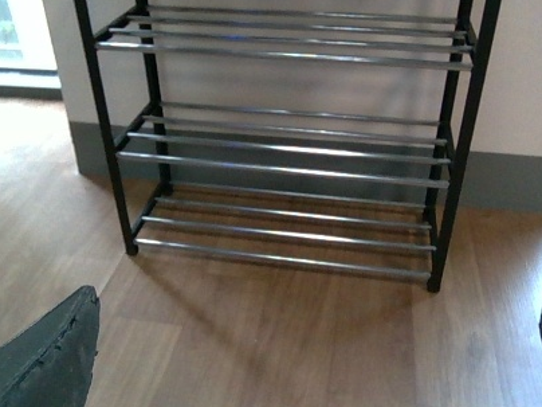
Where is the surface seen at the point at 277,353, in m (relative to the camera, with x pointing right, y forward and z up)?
(0.008, 0.730, -0.203)

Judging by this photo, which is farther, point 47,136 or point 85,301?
point 47,136

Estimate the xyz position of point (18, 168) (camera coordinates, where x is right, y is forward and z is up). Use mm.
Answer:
(-542, 1144, 75)

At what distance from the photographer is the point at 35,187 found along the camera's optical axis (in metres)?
1.085

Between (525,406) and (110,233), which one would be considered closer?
(525,406)

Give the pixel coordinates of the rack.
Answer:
(290, 58)

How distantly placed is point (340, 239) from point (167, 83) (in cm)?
42.5

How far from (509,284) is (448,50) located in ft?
1.248

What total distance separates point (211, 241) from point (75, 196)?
0.326 metres

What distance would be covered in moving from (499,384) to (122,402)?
1.564 feet

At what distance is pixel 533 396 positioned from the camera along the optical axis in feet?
2.181

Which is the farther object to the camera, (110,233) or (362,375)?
(110,233)

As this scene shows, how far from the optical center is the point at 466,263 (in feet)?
2.810

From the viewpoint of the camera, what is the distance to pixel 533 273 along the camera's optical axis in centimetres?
83.5

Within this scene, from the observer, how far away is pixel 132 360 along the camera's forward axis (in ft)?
2.388

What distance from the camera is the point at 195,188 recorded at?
3.396 ft

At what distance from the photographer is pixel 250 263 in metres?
0.877

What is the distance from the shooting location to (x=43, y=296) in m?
0.834
